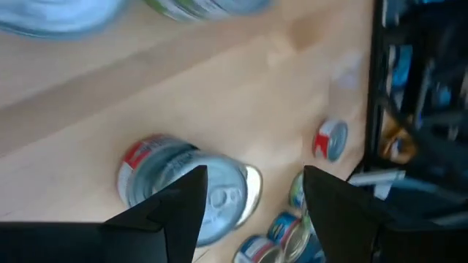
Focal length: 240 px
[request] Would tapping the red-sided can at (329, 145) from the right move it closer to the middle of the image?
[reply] yes
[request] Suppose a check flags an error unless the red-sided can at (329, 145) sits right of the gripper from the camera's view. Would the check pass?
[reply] yes
